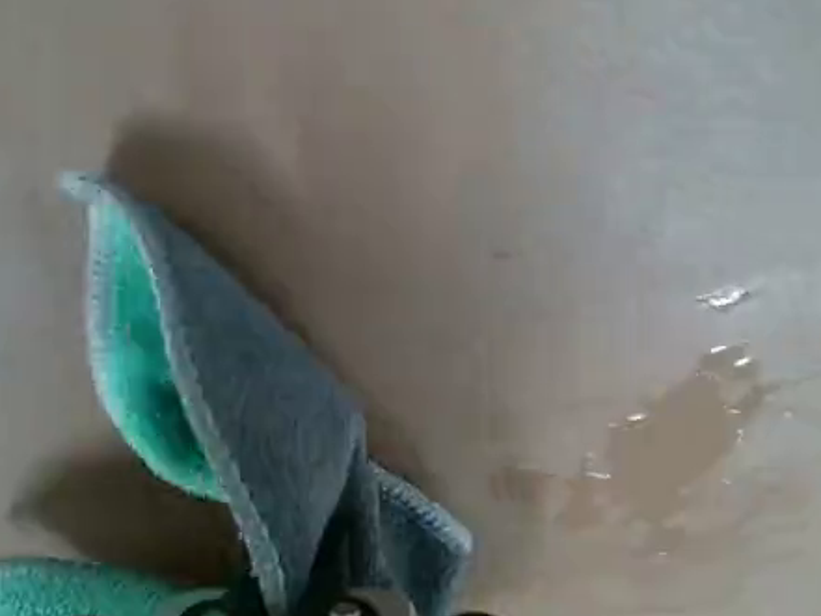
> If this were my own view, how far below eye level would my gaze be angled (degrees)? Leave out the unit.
62
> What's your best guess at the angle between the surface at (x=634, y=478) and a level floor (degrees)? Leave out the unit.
0
